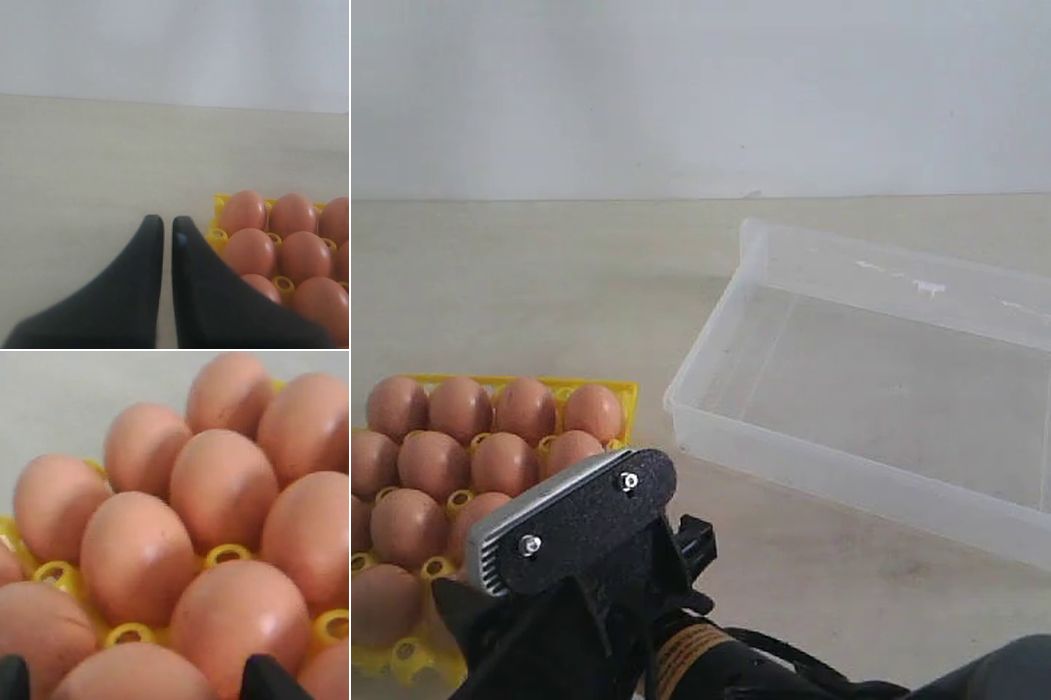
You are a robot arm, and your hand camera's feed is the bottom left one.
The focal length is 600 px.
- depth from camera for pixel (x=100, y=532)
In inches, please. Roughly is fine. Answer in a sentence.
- The distance between the lens and pixel (x=100, y=532) is 8 in.
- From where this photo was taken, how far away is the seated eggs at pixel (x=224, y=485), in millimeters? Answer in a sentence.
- The z-distance from the camera to the seated eggs at pixel (x=224, y=485) is 223 mm.
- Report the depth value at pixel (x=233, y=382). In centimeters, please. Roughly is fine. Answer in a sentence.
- In this image, the depth of pixel (x=233, y=382) is roughly 27 cm.
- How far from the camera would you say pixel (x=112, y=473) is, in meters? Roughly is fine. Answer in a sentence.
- From the lens, pixel (x=112, y=473) is about 0.26 m away.
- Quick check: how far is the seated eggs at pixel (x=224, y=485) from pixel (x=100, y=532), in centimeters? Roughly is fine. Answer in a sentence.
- The seated eggs at pixel (x=224, y=485) and pixel (x=100, y=532) are 5 cm apart.
